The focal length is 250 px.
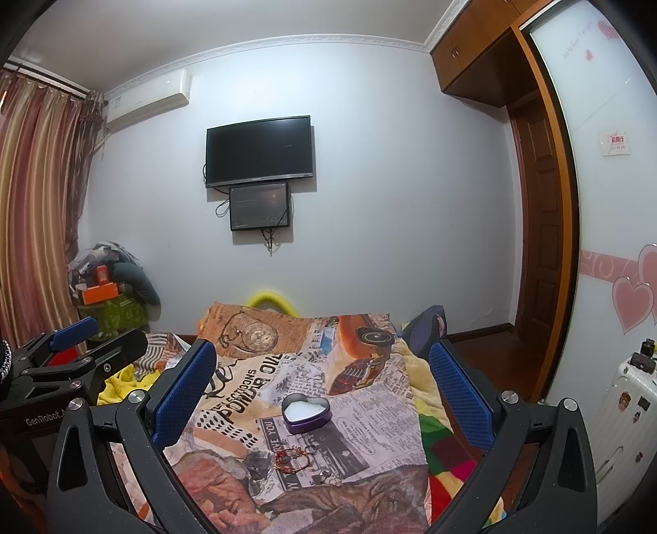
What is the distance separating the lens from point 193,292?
1.67 m

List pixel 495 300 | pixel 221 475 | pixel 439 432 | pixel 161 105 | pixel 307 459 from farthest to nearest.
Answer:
1. pixel 495 300
2. pixel 161 105
3. pixel 439 432
4. pixel 307 459
5. pixel 221 475

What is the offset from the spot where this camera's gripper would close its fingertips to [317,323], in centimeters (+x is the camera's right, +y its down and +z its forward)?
(-1.4, 18.6, 95.2)

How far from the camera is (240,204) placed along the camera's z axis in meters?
1.51

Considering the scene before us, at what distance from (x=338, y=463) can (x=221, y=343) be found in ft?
2.00

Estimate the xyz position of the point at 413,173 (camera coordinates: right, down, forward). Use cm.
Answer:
(64.0, -67.7, 158.0)

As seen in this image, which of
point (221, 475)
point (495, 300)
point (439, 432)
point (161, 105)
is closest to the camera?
point (221, 475)

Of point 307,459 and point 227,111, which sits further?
point 227,111

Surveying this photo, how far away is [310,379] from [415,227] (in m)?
1.38

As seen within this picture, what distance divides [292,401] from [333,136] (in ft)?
5.18

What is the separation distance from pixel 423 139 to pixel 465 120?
480mm

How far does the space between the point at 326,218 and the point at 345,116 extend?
741 mm

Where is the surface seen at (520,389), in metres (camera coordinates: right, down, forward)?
(1.224, 0.720, 1.060)

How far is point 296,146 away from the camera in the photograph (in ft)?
4.81

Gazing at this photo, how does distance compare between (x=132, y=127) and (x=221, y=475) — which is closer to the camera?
(x=221, y=475)

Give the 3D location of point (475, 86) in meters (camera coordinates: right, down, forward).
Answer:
(1.148, -1.376, 1.226)

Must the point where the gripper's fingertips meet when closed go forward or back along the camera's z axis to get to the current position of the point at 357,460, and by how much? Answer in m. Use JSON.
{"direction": "forward", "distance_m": 0.187}

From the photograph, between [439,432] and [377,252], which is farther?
[377,252]

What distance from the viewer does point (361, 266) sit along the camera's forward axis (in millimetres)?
1679

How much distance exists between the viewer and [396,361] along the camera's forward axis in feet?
2.23

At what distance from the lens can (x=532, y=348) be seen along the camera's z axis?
1426 millimetres

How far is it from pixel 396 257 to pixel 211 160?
4.615ft

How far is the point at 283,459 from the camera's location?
33.0 centimetres

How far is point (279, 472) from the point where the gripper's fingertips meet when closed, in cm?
33.0

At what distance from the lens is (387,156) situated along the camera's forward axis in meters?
1.56

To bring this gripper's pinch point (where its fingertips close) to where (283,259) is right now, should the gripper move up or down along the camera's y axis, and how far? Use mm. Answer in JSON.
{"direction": "up", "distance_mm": 116}

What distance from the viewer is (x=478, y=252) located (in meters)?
1.69
